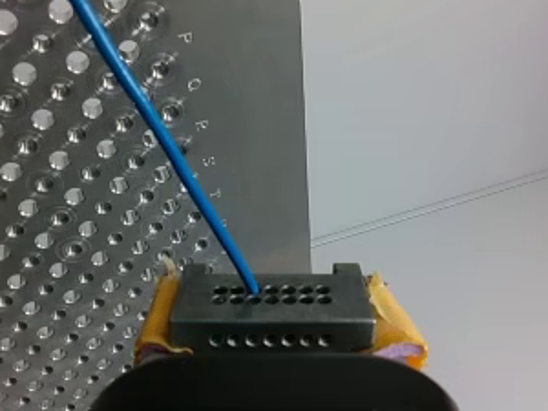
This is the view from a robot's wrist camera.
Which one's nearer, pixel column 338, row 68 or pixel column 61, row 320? pixel column 61, row 320
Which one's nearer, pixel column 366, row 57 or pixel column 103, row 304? pixel column 103, row 304
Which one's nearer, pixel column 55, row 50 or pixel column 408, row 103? pixel column 55, row 50
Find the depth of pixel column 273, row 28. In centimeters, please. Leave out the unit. 23.2
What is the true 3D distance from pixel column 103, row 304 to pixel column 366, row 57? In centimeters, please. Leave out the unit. 86.9
